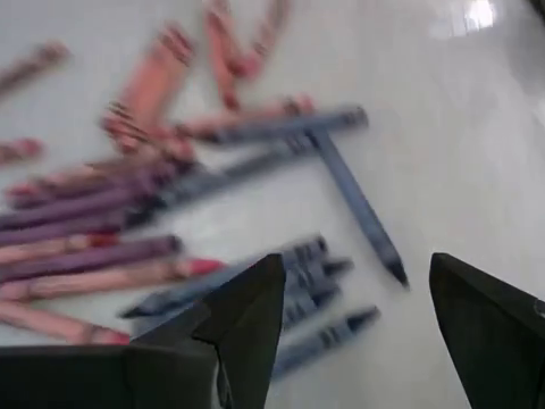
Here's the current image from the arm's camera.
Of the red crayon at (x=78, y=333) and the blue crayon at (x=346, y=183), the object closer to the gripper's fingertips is the blue crayon.
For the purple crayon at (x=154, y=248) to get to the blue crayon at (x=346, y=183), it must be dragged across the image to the right.
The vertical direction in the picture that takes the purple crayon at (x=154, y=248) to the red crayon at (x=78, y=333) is down.
